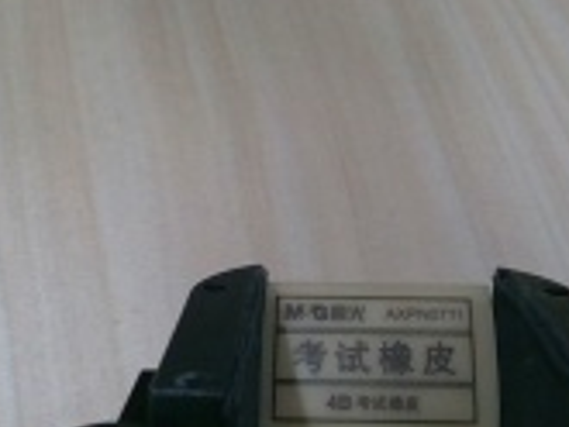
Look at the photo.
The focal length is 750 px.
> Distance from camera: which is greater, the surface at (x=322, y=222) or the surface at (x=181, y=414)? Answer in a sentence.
Between the surface at (x=322, y=222) and the surface at (x=181, y=414), the one lying at greater depth is the surface at (x=322, y=222).
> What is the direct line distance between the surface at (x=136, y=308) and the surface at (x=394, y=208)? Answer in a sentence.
The direct distance between the surface at (x=136, y=308) and the surface at (x=394, y=208) works out to 62 millimeters.
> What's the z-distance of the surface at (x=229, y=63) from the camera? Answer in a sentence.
The surface at (x=229, y=63) appears at a camera distance of 190 millimeters.
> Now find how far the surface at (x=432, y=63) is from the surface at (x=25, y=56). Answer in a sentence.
The surface at (x=432, y=63) lies at a distance from the surface at (x=25, y=56) of about 101 millimeters.
